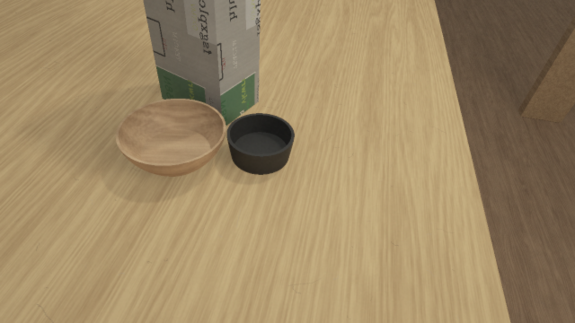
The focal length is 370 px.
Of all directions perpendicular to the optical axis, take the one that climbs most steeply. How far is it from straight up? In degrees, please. 43
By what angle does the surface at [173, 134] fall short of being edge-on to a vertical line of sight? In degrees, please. 88
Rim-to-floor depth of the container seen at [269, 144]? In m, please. 0.017
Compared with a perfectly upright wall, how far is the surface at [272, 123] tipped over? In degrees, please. 7
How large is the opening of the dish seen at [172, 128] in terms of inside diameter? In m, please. 0.077
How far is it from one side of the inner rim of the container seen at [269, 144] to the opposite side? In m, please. 0.049
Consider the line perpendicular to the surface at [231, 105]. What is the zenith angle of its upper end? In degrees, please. 90
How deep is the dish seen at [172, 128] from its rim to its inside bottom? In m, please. 0.023
